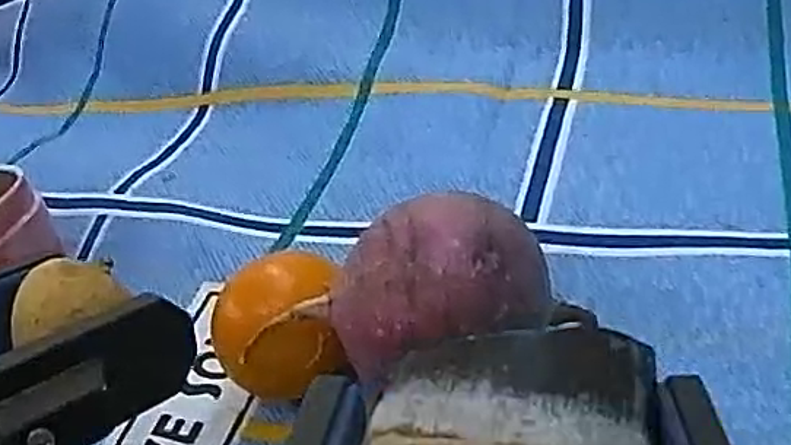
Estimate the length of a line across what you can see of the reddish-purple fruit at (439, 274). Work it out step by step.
Actual size ≈ 4.8 cm
Endpoints: (330, 311), (536, 242)
Size in the image = √((536 − 330)² + (311 − 242)²) = 217 px
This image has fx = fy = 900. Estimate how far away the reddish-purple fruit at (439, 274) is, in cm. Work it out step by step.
Distance from the camera = focal length × actual size ÷ size in the image = 900 × 4.8 ÷ 217 = 19.9 cm
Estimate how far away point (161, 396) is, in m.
0.136
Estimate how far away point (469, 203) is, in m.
0.198
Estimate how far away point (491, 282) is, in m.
0.185
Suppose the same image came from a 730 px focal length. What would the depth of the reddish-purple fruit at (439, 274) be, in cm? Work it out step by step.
Distance from the camera = focal length × actual size ÷ size in the image = 730 × 4.8 ÷ 217 = 16.1 cm
